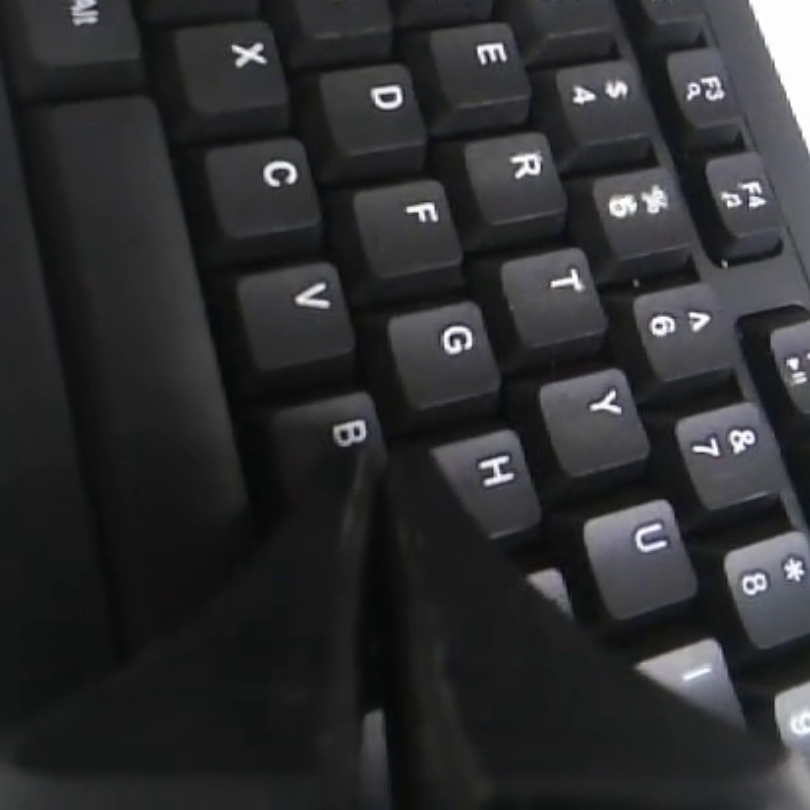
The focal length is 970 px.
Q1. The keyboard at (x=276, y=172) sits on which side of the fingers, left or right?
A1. Pretty sure it's left.

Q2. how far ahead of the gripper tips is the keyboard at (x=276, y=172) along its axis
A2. Roughly 3.5 cm.

